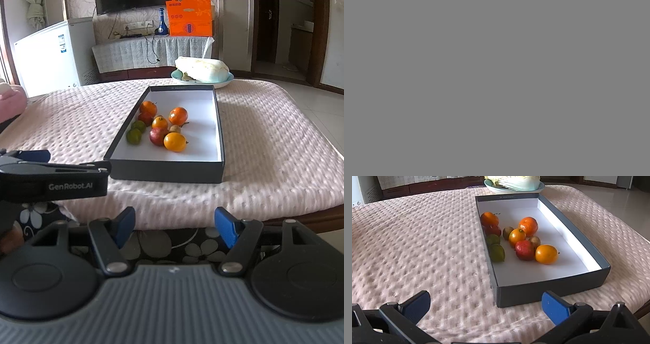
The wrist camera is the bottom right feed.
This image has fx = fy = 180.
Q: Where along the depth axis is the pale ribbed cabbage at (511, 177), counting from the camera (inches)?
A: 21.2
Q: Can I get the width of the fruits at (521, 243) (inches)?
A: 1.3
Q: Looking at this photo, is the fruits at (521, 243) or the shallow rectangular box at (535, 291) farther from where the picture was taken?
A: fruits
